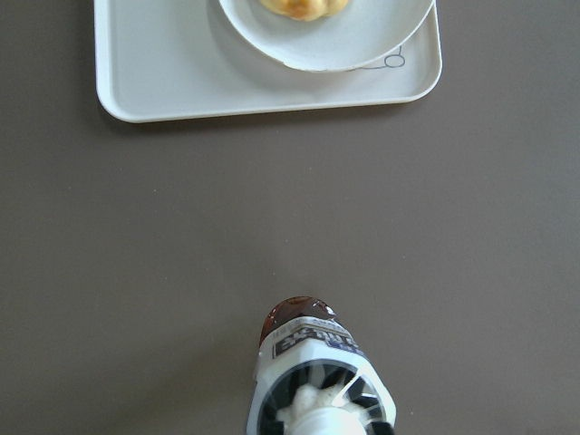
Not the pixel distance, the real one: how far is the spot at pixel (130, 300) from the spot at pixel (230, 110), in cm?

That's roughly 18.4 cm.

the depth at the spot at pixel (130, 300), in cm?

Estimated at 35.6 cm.

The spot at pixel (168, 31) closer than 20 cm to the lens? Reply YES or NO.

NO

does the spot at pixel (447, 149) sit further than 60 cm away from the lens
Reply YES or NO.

NO

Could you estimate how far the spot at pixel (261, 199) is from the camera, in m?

Approximately 0.363 m.

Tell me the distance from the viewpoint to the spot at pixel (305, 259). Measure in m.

0.360 m from the camera.

